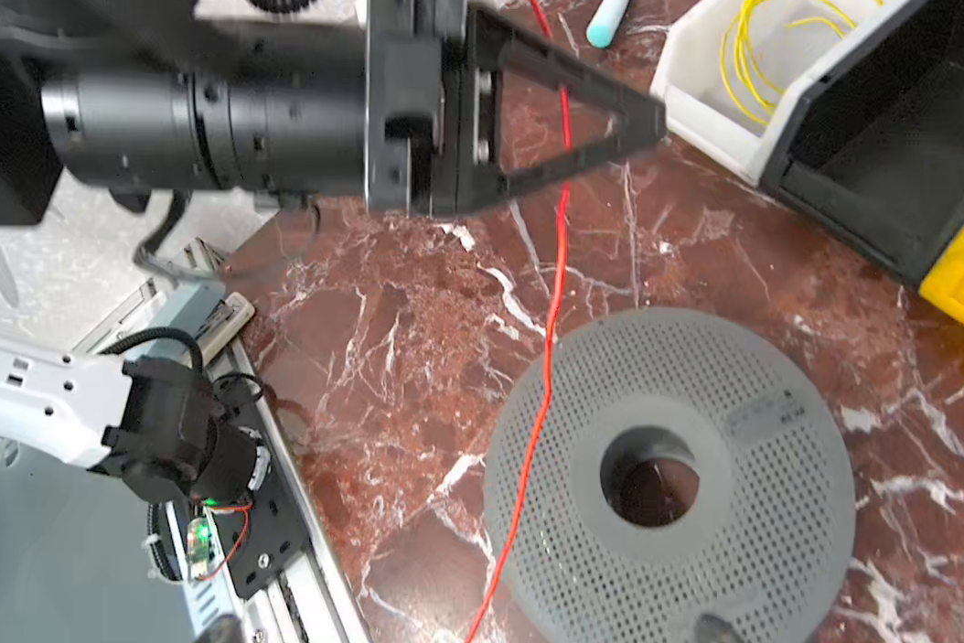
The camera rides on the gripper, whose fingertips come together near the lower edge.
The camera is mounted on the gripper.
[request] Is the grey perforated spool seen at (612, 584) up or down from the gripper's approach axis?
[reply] down
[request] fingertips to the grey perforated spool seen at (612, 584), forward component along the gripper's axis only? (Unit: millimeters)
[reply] approx. 170 millimeters
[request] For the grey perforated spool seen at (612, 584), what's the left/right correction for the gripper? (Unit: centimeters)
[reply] right by 8.7 centimeters
